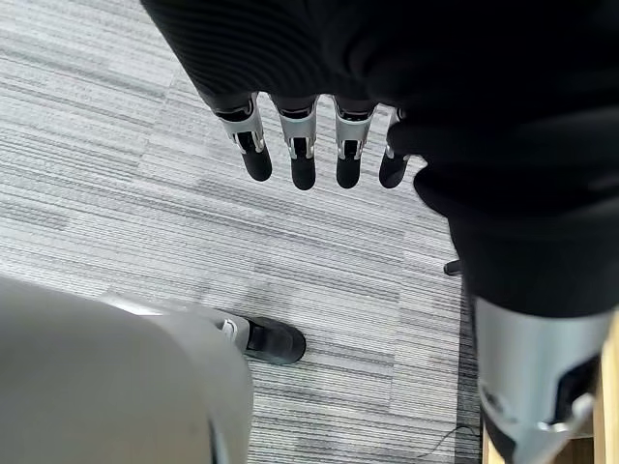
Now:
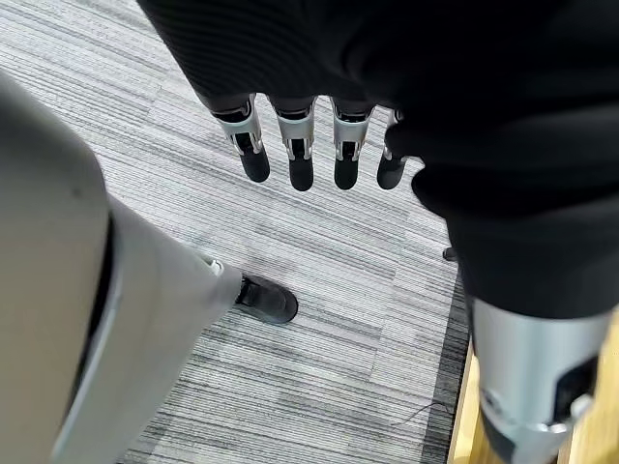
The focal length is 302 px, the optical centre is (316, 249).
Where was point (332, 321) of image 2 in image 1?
[342, 353]
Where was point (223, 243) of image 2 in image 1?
[223, 286]
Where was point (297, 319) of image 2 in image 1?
[306, 356]
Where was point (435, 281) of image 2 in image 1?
[441, 298]
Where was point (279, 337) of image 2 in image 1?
[289, 379]
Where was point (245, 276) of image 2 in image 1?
[249, 320]
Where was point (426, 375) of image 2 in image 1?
[445, 398]
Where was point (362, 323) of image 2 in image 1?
[373, 351]
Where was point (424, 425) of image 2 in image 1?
[451, 452]
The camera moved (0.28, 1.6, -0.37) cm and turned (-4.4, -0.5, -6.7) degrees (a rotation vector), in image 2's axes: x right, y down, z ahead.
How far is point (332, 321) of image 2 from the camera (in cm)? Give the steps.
Match in image 1: (342, 353)
Lens distortion: small
Without the rotation = (342, 353) rotated by (4.4, 0.5, 6.7) degrees = (333, 330)
Shift in y = 330 - 321 = 9 px, too small to triangulate
Depth by eye ≈ 55.3 cm
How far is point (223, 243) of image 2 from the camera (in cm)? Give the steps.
Match in image 1: (223, 286)
Lens distortion: small
Without the rotation = (223, 286) rotated by (4.4, 0.5, 6.7) degrees = (224, 252)
Shift in y = 252 - 243 = 9 px, too small to triangulate
Depth by eye ≈ 52.4 cm
